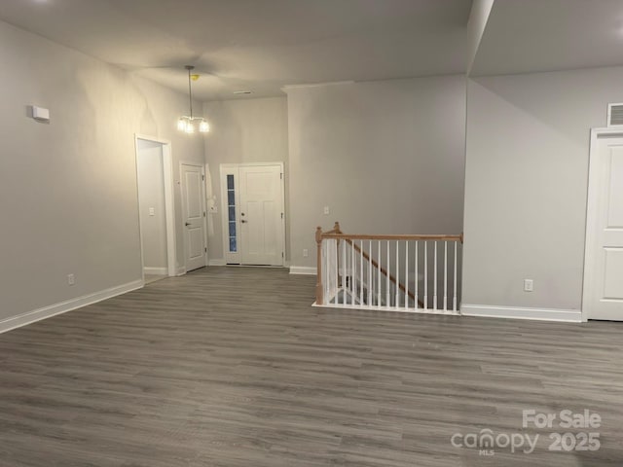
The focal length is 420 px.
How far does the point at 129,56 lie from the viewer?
5414 millimetres

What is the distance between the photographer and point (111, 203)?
5809mm

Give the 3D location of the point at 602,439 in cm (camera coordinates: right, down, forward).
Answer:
(164, 116, 236)

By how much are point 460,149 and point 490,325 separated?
317cm

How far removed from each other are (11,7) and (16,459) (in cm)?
395

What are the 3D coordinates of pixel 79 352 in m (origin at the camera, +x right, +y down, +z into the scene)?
(-2.10, 1.08, 3.78)

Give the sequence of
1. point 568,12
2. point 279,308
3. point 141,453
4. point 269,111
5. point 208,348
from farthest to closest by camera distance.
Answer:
point 269,111 > point 279,308 > point 208,348 > point 568,12 > point 141,453

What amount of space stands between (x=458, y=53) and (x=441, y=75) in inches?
41.4

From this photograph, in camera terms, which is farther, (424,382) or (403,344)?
(403,344)

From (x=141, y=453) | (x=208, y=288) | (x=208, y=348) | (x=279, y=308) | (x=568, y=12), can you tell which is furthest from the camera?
(x=208, y=288)

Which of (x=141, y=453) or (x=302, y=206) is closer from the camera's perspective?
(x=141, y=453)

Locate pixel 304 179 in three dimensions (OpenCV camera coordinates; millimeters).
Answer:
(-126, -932, 7203)

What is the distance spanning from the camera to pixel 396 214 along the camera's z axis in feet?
22.3

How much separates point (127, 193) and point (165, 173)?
112 cm

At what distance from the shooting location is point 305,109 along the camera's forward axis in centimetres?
709

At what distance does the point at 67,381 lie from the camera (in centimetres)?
317

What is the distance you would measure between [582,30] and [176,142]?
606 cm

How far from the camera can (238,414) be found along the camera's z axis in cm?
266

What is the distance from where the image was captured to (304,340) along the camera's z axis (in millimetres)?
4012

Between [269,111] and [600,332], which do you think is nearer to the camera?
[600,332]

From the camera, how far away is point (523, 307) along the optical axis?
4.57 m

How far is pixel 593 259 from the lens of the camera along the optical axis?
441cm

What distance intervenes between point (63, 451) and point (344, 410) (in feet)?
5.34
